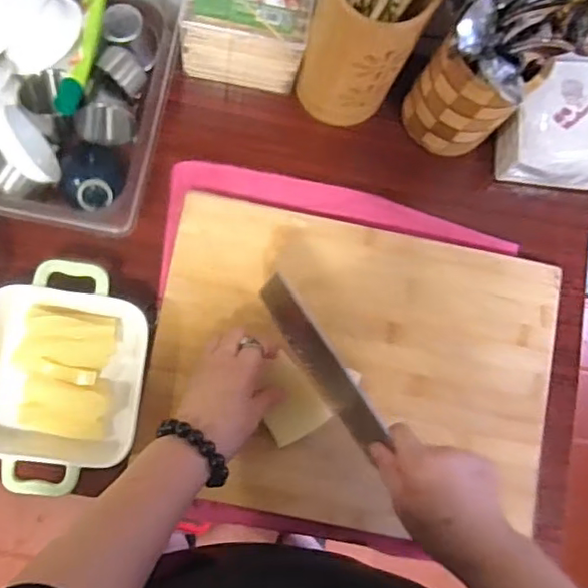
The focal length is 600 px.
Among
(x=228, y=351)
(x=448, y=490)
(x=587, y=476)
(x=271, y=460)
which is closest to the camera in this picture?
(x=448, y=490)

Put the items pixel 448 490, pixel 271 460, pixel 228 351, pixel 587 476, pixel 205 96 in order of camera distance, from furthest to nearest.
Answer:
1. pixel 587 476
2. pixel 205 96
3. pixel 271 460
4. pixel 228 351
5. pixel 448 490

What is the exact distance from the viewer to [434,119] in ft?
1.910

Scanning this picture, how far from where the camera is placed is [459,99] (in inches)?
21.37

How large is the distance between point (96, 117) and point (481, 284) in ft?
1.305

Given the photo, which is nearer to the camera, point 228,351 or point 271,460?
point 228,351

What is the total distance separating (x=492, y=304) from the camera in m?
0.586

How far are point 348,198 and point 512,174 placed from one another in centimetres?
15.8

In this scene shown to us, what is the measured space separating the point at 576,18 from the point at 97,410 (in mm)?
495

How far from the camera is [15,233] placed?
0.533m

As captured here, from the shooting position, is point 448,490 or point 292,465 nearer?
point 448,490

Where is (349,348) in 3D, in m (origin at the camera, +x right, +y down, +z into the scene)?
(0.049, 0.051, 0.564)

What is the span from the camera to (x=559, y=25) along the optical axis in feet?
1.662

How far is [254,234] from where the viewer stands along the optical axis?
569 millimetres

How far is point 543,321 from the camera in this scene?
583 mm

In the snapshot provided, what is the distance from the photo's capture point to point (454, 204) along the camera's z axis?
65.1cm

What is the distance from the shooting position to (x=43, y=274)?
504 mm

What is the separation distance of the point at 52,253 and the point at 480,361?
0.414 m

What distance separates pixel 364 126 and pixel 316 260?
159 millimetres

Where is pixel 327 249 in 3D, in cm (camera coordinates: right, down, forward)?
(2.9, -4.1, 57.9)

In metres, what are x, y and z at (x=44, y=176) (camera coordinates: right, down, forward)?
(-0.225, -0.105, 0.522)

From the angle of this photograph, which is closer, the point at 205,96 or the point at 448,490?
the point at 448,490

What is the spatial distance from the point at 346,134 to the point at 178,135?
17.3 centimetres
